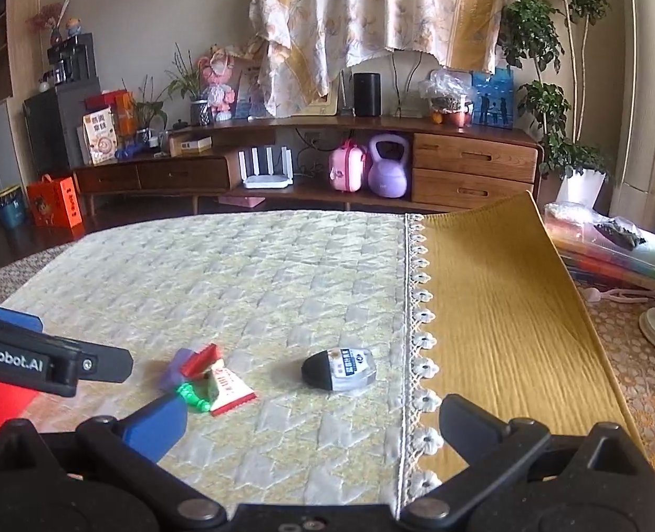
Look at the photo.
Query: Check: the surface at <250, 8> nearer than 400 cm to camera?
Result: Yes
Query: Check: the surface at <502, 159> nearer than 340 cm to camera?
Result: Yes
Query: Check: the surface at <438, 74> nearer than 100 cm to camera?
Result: No
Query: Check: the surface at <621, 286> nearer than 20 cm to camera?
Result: No
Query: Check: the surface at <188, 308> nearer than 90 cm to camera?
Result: Yes
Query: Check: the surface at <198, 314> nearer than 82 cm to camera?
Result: Yes
